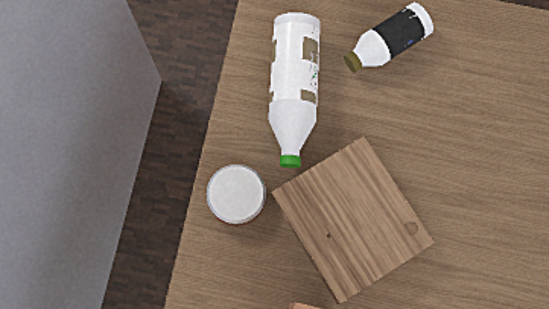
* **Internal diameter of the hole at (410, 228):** 0.020 metres
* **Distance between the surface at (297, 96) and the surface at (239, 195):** 0.162 metres
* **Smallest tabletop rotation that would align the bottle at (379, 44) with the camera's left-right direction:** 34 degrees
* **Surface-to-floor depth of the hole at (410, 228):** 0.005 metres
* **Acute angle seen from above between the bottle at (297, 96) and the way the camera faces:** 0 degrees
